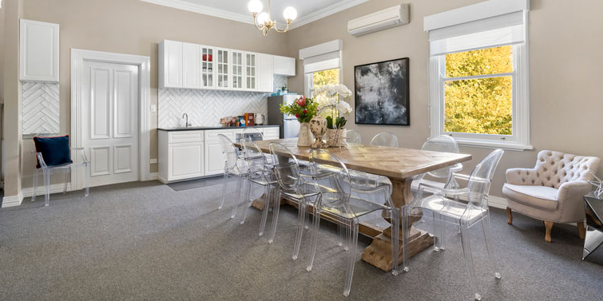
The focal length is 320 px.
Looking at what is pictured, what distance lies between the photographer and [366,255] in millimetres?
2497

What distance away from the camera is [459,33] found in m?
4.10

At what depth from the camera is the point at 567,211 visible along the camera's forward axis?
2.82m

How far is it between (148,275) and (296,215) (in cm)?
171

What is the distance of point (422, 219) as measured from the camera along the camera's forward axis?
11.0ft

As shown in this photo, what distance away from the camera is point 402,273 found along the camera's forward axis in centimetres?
232

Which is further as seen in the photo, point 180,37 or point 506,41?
point 180,37

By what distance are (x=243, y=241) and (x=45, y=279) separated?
142 centimetres

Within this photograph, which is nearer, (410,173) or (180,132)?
(410,173)

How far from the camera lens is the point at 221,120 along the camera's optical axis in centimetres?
614

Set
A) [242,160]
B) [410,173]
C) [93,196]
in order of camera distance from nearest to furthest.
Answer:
1. [410,173]
2. [242,160]
3. [93,196]

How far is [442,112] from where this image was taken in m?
4.46

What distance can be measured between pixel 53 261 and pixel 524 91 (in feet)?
15.8

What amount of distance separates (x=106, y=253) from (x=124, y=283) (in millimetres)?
606

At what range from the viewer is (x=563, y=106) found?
11.1 feet

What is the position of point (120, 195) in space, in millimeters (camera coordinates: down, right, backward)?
(622, -2518, -4463)

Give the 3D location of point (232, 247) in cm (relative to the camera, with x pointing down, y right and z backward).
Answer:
(83, -59, -275)

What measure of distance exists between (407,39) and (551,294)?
364 centimetres

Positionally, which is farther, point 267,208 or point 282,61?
point 282,61

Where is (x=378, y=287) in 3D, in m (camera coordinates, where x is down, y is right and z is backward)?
(0.90, 0.51, -2.14)

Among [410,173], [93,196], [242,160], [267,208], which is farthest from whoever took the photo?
[93,196]

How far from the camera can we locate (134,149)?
535cm

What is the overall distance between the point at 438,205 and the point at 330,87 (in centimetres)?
156
